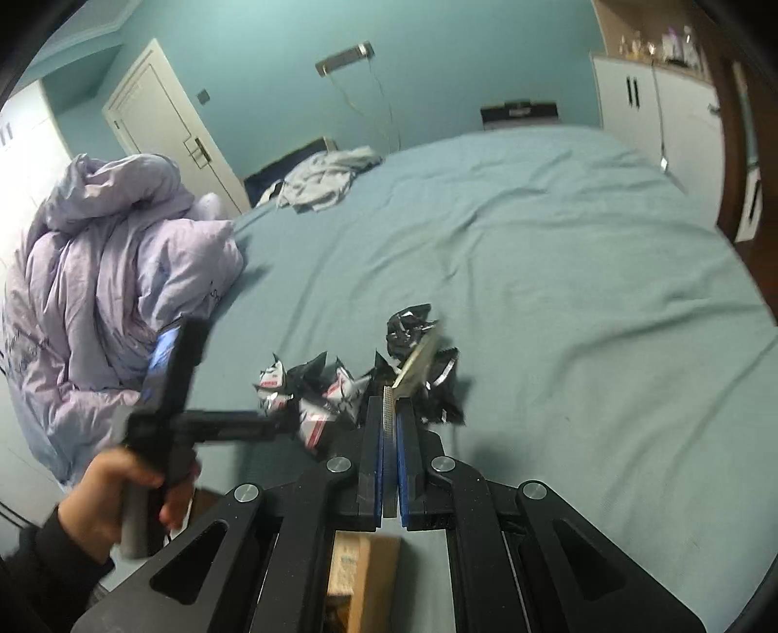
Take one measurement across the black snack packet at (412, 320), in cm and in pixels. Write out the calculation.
Physical size: about 7.0 cm
Edge pixels: (387, 351), (427, 303)
Apparent size = sqrt((427 - 387)^2 + (351 - 303)^2) = 62 px
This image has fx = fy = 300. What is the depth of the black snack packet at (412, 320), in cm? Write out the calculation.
Depth = focal length * physical size / apparent size = 300 * 7.0 / 62 = 33.9 cm
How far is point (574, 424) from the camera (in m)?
0.211
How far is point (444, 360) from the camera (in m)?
0.258
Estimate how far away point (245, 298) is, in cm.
54.3
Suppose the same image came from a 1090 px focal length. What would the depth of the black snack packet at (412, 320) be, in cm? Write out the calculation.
Depth = focal length * physical size / apparent size = 1090 * 7.0 / 62 = 123.1 cm
